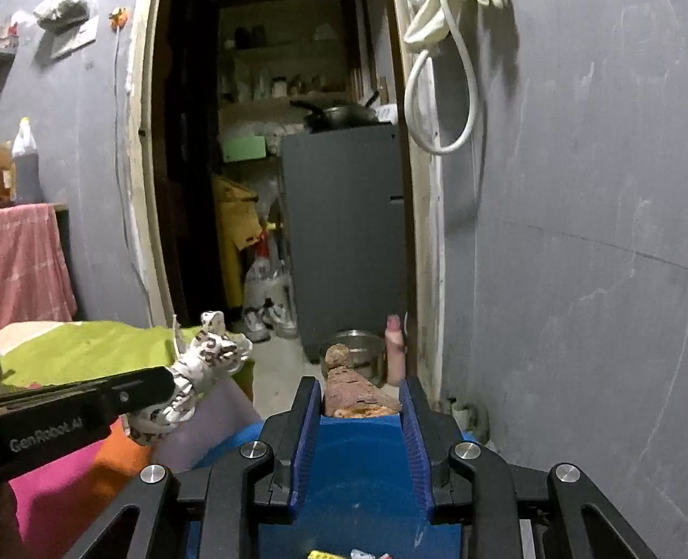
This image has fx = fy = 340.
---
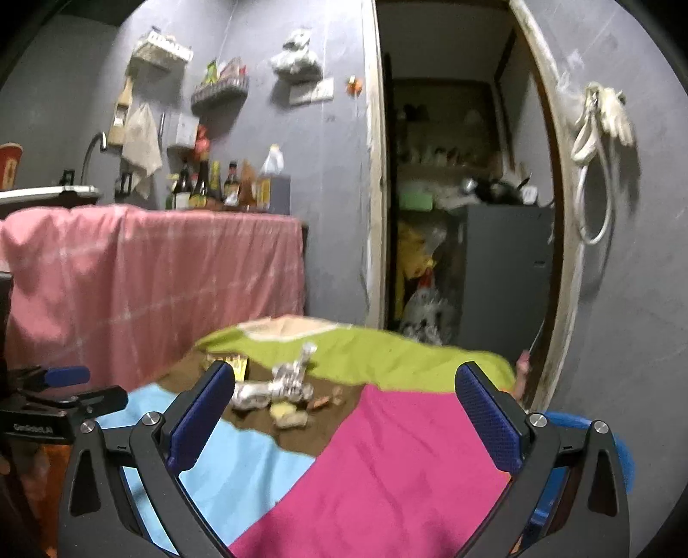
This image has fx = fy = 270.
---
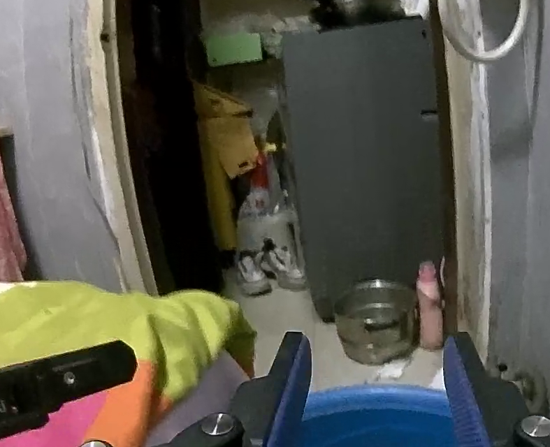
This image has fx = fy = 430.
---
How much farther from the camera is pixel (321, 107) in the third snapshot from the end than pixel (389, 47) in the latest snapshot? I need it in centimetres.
20.6 cm
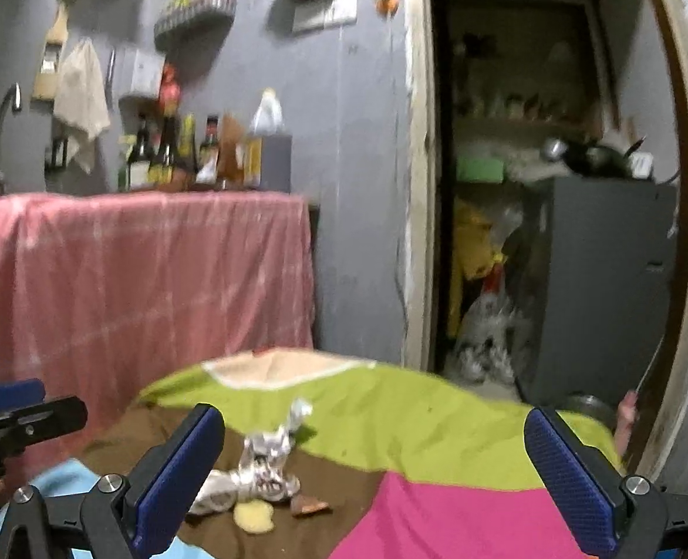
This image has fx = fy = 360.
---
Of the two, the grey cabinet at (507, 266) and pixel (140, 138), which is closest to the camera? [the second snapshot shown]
pixel (140, 138)
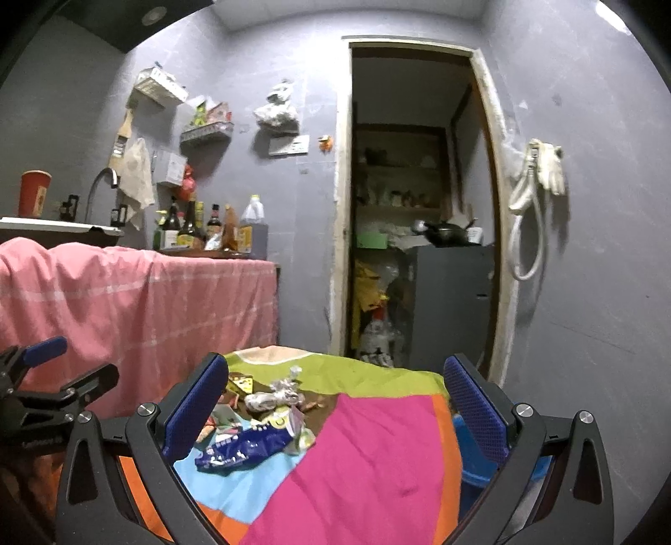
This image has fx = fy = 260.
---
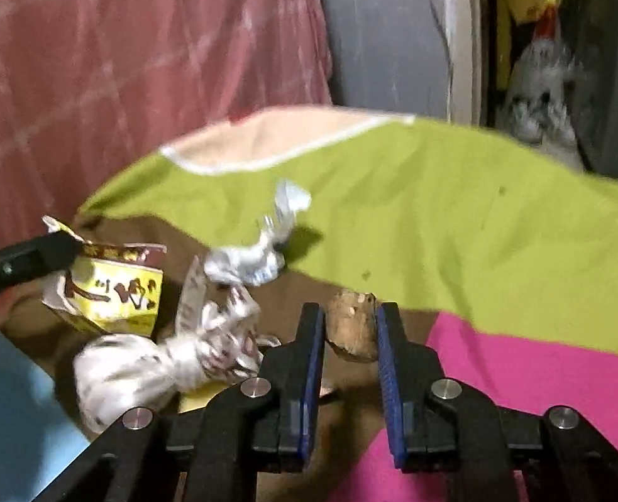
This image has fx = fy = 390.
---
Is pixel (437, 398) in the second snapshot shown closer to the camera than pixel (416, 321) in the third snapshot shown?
yes
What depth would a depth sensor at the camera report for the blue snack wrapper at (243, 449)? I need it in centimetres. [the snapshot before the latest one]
23.6 cm
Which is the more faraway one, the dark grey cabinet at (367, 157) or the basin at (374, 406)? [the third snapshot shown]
the dark grey cabinet
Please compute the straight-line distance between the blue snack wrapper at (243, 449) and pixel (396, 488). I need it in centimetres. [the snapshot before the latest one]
17.9 cm
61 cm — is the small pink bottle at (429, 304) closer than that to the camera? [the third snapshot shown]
no
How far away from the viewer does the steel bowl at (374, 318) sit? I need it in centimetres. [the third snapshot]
104.5 cm
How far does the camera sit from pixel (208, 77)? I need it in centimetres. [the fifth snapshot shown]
99.2 cm
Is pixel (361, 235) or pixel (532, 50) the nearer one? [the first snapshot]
pixel (532, 50)
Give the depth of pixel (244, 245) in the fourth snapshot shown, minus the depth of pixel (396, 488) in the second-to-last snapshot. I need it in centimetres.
35.5 cm
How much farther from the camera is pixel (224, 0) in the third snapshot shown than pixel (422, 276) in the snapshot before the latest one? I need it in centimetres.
58.3 cm
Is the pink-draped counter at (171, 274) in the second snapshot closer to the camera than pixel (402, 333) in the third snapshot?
yes
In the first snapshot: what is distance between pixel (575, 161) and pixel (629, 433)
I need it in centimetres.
42.8 cm
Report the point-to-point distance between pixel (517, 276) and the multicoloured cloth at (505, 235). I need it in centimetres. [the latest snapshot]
3.2 cm
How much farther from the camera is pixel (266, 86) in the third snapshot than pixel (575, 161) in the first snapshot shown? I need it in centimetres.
145.0 cm
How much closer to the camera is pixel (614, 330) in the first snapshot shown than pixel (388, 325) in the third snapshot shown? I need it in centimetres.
64.1 cm
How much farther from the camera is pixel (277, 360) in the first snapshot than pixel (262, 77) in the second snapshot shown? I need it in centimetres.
52.1 cm
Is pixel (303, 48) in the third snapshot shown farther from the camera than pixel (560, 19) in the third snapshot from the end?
no
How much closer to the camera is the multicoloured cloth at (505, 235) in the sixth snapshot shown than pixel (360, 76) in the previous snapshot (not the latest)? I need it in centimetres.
116.9 cm
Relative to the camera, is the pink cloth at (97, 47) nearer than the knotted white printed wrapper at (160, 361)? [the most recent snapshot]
no
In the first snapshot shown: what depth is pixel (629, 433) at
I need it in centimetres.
32.0 cm
